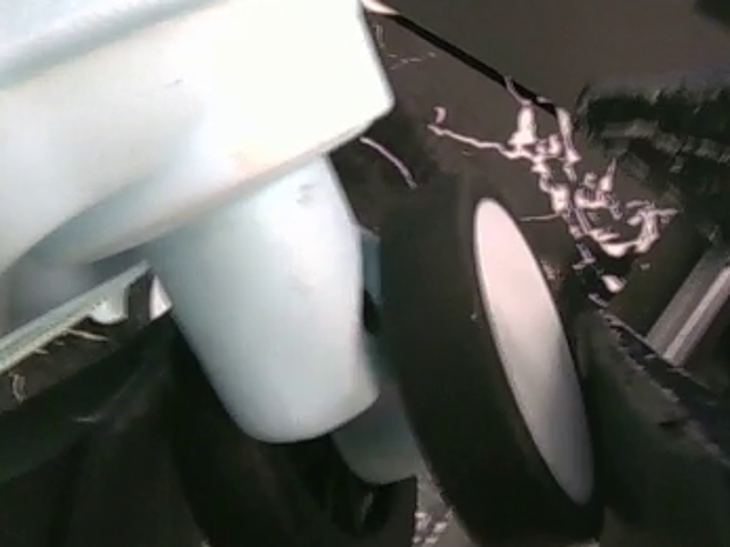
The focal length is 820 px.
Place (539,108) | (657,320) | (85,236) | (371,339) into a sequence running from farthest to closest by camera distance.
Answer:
1. (657,320)
2. (539,108)
3. (371,339)
4. (85,236)

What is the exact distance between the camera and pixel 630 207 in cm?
38.5

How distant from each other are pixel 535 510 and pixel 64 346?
0.23 metres

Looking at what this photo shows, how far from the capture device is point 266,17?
0.08 m

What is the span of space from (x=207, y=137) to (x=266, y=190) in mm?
11

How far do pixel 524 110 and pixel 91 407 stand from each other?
0.983ft

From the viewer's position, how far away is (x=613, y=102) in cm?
16.1

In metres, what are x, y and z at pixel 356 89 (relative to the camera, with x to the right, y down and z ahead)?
(-0.001, -0.020, 0.090)

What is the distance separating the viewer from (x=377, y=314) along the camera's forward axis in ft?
0.34

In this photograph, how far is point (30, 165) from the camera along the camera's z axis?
3.04 inches

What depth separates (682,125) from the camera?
6.03 inches

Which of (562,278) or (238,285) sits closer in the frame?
(238,285)

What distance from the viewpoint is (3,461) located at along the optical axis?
7.6cm

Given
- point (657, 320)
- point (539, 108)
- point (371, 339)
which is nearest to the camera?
point (371, 339)

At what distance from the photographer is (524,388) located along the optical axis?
10.5 cm

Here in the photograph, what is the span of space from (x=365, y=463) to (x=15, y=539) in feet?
0.20

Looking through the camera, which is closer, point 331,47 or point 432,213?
point 331,47

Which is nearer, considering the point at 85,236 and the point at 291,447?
the point at 85,236

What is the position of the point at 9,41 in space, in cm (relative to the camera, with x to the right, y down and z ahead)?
(-3.1, -2.0, 7.2)

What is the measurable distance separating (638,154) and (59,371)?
0.22m

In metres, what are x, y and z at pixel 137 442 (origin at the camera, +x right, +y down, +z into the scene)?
(-0.025, 0.019, 0.096)

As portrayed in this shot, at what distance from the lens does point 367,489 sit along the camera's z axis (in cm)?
12.4
